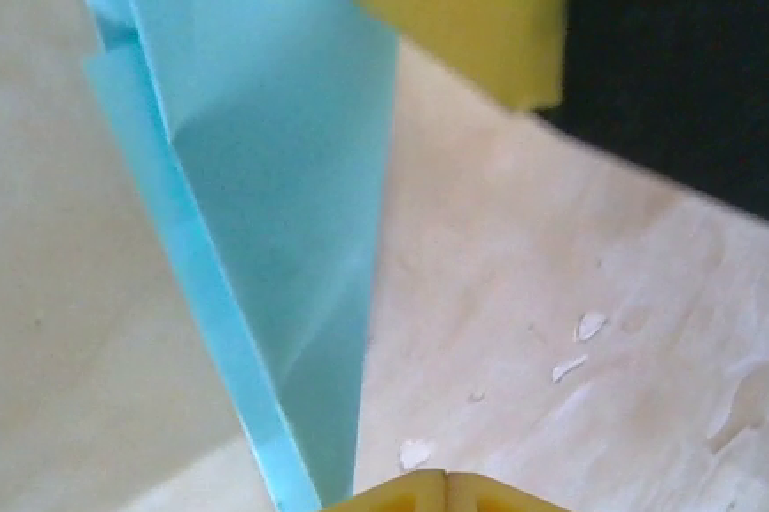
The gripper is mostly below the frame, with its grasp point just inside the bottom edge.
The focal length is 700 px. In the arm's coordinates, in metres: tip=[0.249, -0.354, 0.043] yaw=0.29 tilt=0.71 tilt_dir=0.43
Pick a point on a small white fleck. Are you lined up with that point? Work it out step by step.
Small white fleck: pixel (564, 367)
Spot straight below the gripper: (340, 420)
Error right in the image: about 0.055 m
Error up in the image: about -0.009 m (as if seen from straight overhead; perspective puts the point's pixel above the landing spot)
Image right, in the arm's axes = (cos(yaw), sin(yaw)) = (cos(0.29), sin(0.29)) = (0.958, 0.286)
Image up, in the arm's axes = (-sin(yaw), cos(yaw)) = (-0.286, 0.958)
Move = error right * image right + error up * image up = 0.055 * (0.958, 0.286) + (-0.009) * (-0.286, 0.958) = (0.055, 0.007) m
Target = tip + move = (0.249, -0.354) + (0.055, 0.007) = (0.304, -0.347) m
Distance to move = sqrt(0.055^2 + 0.007^2) = 0.055 m
Lined up (within 0.02 m)? 0.055 >= 0.02, so no
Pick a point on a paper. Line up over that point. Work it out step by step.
Paper: pixel (245, 78)
Spot straight below the gripper: (340, 420)
Error right in the image: about -0.011 m
Error up in the image: about 0.055 m
Image right, in the arm's axes = (cos(yaw), sin(yaw)) = (cos(0.29), sin(0.29)) = (0.958, 0.286)
Image up, in the arm's axes = (-sin(yaw), cos(yaw)) = (-0.286, 0.958)
Move = error right * image right + error up * image up = -0.011 * (0.958, 0.286) + 0.055 * (-0.286, 0.958) = (-0.026, 0.050) m
Target = tip + move = (0.249, -0.354) + (-0.026, 0.050) = (0.223, -0.304) m
Distance to move = sqrt((-0.026)^2 + 0.050^2) = 0.056 m
Lined up before the move (within 0.02 m)? 0.056 >= 0.02, so no
